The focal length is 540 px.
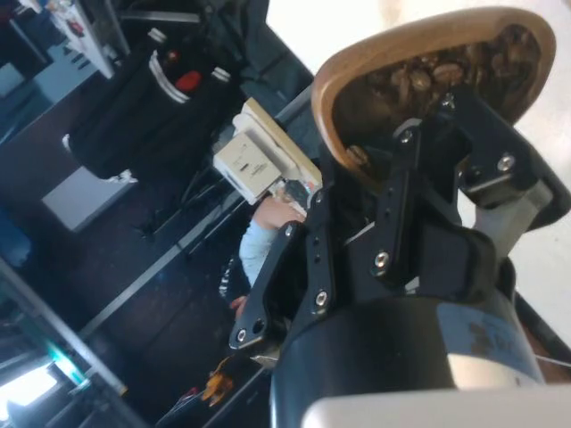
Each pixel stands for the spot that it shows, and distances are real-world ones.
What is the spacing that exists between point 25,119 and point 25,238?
4.279 feet

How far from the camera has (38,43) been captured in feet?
9.960

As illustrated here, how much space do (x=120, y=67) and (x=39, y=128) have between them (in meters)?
2.621

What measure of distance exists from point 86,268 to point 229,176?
11.397ft

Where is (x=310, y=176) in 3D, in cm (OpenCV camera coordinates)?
(5.5, -11.4, 132.0)

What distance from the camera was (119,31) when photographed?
9.706 feet

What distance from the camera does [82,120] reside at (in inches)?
94.04

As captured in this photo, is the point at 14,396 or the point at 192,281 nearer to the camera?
the point at 14,396

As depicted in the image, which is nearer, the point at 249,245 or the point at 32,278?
the point at 249,245

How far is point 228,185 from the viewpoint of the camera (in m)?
4.241

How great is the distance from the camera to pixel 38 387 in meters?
3.413

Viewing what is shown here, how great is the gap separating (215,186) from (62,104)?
1.683 metres

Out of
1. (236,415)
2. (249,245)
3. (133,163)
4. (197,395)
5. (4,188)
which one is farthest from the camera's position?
(4,188)

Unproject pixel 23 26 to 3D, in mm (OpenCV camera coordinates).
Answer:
(-1415, -1058, 2929)

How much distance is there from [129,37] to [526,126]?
307.9cm

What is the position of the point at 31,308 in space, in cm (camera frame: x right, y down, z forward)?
(-182.6, 61.0, 390.2)

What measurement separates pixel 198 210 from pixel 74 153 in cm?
196.0

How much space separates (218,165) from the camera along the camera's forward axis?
1.353m

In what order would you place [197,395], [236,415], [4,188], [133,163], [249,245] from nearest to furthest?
1. [249,245]
2. [133,163]
3. [197,395]
4. [236,415]
5. [4,188]

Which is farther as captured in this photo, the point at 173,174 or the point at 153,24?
the point at 153,24

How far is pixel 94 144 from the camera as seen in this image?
235.1 centimetres

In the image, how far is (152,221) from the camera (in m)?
4.113

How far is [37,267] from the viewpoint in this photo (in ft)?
14.389
